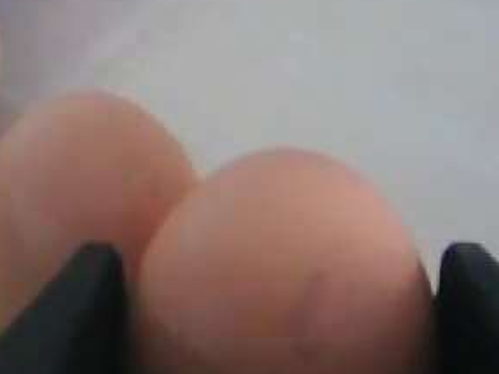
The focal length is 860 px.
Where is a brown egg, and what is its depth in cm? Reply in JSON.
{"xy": [283, 362], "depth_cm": 9.4}
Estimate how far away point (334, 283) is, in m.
0.098
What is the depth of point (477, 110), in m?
0.237
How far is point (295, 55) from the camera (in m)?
0.252
